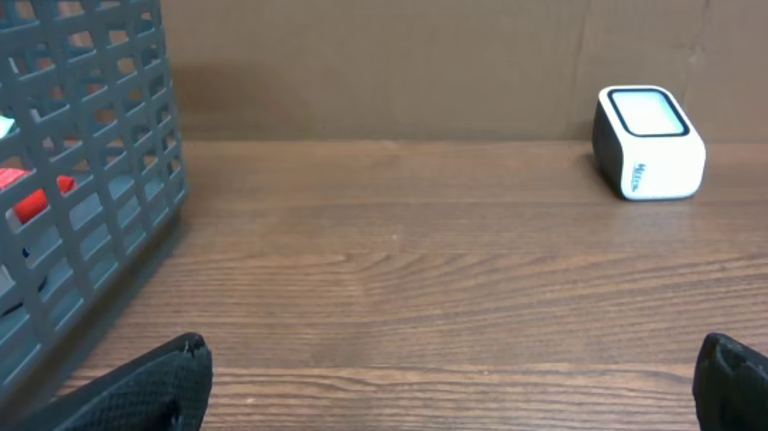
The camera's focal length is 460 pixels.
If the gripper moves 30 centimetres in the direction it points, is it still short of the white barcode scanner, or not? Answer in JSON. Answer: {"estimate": true}
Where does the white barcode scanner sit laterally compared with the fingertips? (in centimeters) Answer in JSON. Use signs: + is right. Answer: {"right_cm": 20.0}
